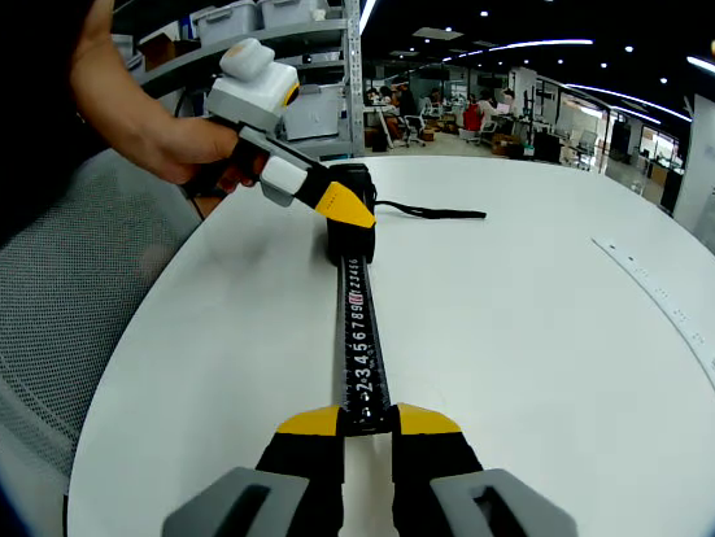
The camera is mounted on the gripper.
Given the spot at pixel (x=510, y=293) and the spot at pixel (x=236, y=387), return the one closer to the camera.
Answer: The spot at pixel (x=236, y=387).
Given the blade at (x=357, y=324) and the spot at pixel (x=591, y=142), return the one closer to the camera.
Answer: The blade at (x=357, y=324).
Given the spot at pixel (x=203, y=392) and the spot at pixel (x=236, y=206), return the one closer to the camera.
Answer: The spot at pixel (x=203, y=392).
